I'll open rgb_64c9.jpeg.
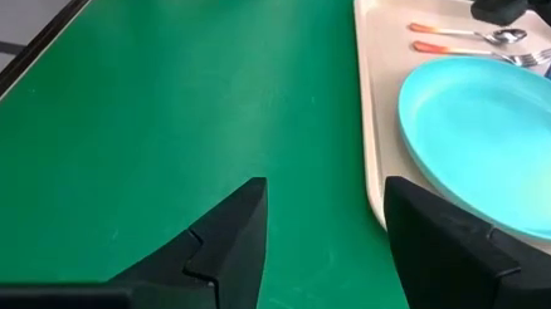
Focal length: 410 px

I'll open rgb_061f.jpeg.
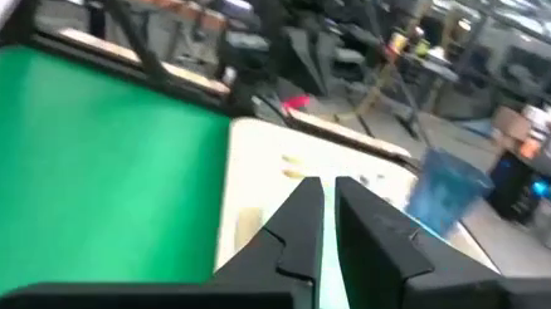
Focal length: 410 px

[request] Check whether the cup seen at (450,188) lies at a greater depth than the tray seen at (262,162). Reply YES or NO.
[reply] NO.
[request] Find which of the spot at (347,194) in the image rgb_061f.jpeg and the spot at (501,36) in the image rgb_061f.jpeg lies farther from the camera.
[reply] The spot at (501,36) in the image rgb_061f.jpeg is more distant.
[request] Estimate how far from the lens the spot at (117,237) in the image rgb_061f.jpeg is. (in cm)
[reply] Close to 35.8 centimeters.
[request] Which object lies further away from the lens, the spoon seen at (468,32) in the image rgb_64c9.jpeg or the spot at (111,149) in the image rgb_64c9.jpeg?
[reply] Probably the spoon seen at (468,32) in the image rgb_64c9.jpeg.
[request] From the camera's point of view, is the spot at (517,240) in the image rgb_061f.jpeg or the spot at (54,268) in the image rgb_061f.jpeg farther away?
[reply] The spot at (517,240) in the image rgb_061f.jpeg is farther.
